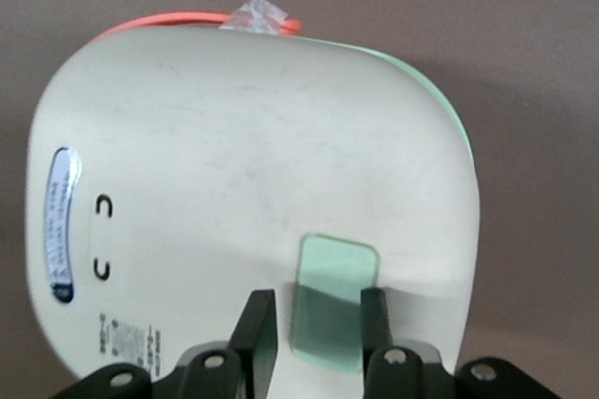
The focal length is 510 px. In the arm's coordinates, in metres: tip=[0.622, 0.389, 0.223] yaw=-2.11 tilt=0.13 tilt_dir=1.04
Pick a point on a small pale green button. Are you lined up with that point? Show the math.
Small pale green button: pixel (337, 267)
Spot straight below the gripper: (325, 296)
Gap right in the image ≈ 0.004 m
Gap up in the image ≈ 0.009 m
Image right, in the arm's axes = (cos(yaw), sin(yaw)) = (cos(-2.11), sin(-2.11)) = (-0.513, -0.858)
Image up, in the arm's axes = (-sin(yaw), cos(yaw)) = (0.858, -0.513)
Move = gap right * image right + gap up * image up = 0.004 * (-0.513, -0.858) + 0.009 * (0.858, -0.513) = (0.006, -0.008) m
Goal = tip + move = (0.622, 0.389) + (0.006, -0.008) = (0.628, 0.381) m
Length of the move = sqrt(0.006^2 + (-0.008)^2) = 0.010 m
Lined up (within 0.02 m)? 0.010 < 0.02, so yes
